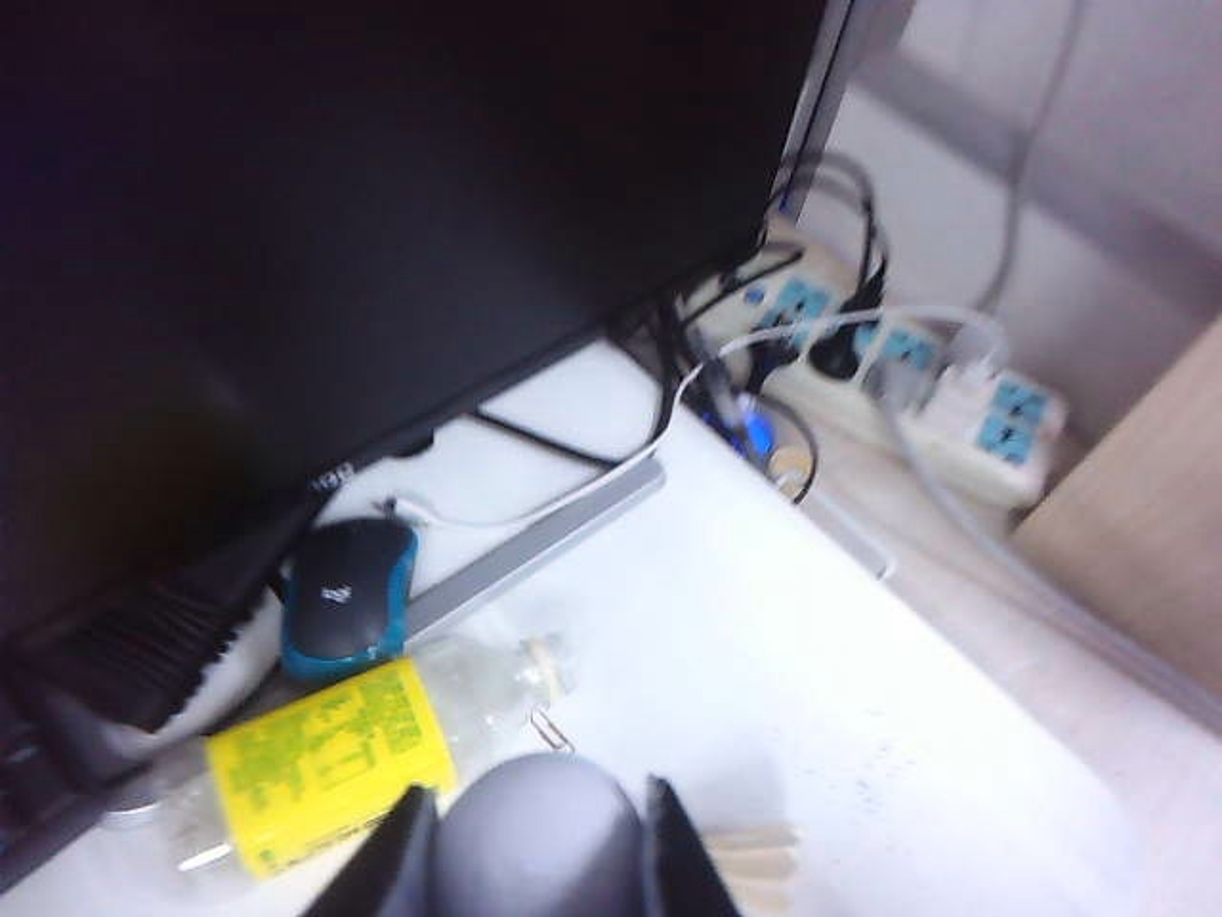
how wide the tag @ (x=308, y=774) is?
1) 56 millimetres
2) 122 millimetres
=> 1
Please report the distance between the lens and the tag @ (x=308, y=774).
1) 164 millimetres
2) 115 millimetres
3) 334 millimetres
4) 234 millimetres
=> 3
